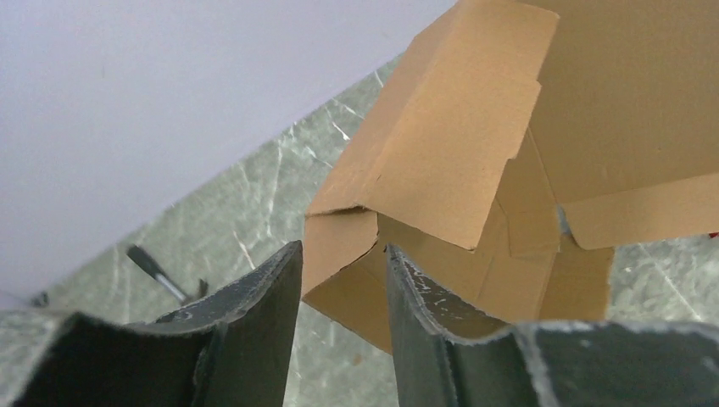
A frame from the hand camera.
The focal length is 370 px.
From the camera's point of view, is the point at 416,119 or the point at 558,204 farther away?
The point at 558,204.
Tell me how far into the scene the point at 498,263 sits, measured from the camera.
42.9 cm.
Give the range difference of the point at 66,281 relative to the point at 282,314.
44.1 cm.
